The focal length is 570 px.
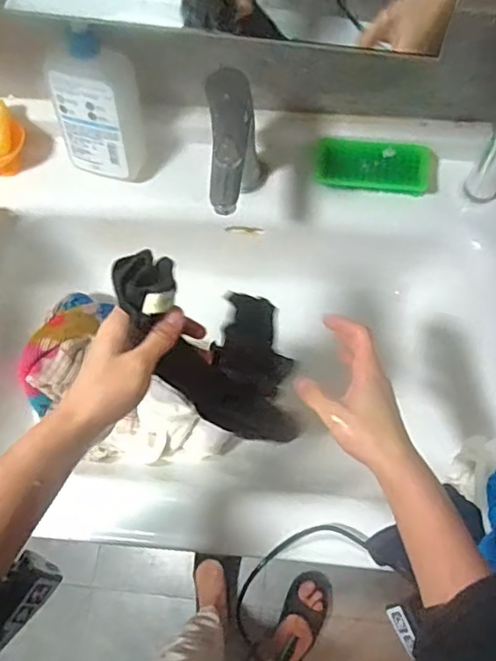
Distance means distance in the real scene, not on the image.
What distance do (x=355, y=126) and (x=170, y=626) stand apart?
1.113 meters

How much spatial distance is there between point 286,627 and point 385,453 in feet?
3.135

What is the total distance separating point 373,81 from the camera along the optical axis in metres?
0.633

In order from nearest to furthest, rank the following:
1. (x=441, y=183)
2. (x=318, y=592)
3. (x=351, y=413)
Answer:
(x=351, y=413)
(x=441, y=183)
(x=318, y=592)

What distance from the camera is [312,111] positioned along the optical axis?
0.655 metres

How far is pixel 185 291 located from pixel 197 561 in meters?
0.754

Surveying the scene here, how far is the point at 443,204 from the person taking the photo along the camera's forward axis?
66.6cm

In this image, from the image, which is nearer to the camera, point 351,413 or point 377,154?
point 351,413

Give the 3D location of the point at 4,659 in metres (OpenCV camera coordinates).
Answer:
(-0.531, 0.722, 1.293)

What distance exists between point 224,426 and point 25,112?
0.454 meters

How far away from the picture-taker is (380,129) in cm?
64.9

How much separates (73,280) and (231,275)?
0.665ft

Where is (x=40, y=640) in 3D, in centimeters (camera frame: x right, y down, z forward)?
(-45.7, 68.7, 130.3)

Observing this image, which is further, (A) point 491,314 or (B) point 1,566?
(A) point 491,314

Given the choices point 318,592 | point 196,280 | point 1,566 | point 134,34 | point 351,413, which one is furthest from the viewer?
point 318,592

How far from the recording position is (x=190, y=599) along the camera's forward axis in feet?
4.159

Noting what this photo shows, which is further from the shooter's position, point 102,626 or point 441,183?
point 102,626

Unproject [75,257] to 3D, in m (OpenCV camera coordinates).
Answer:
(-0.220, -0.094, 0.746)

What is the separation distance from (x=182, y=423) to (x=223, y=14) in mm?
430

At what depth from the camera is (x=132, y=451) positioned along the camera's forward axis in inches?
26.84

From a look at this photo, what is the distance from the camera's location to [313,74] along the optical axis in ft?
2.076

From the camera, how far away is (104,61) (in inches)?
24.05

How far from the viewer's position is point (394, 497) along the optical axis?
16.89 inches
